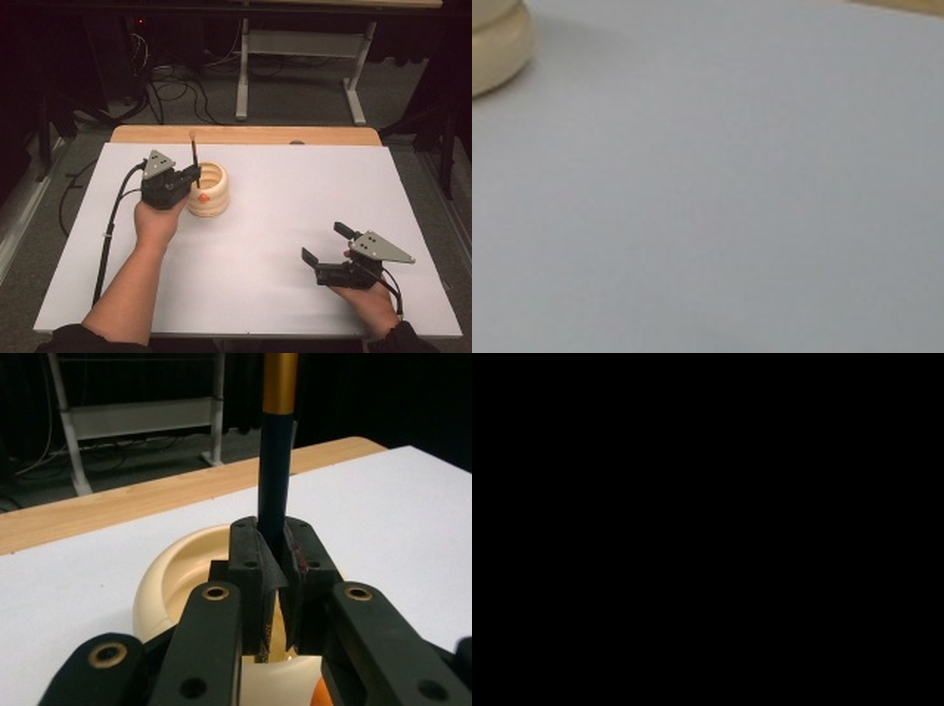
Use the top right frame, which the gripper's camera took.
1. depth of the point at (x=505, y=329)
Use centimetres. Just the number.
19.8
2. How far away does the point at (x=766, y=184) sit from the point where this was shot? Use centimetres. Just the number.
26.9
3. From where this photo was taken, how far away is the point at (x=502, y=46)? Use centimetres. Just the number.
30.7
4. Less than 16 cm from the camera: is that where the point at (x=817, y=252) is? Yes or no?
no
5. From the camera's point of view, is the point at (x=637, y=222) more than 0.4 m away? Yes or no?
no
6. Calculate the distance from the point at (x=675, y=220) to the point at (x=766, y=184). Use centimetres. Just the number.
4.1
